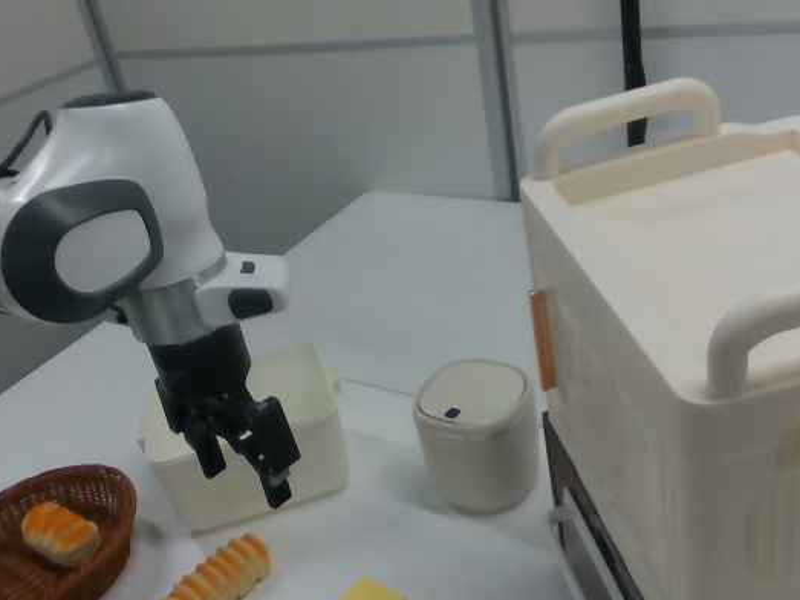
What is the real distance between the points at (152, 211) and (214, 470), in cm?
28.6
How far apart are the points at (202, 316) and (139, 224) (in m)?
0.095
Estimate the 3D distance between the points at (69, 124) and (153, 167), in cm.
6.2
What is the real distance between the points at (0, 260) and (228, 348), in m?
0.195
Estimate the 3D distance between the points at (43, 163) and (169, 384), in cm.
20.1
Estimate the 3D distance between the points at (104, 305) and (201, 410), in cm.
16.9
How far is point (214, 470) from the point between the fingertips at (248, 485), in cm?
4.4
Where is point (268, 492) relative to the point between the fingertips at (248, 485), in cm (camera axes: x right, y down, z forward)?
2.1, -0.1, -4.9
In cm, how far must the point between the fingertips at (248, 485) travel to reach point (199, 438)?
6.1
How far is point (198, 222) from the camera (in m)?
0.682
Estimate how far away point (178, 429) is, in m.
0.833
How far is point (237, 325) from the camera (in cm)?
74.1
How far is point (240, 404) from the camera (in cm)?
74.5
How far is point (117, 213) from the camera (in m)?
0.612
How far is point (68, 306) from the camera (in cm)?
61.1
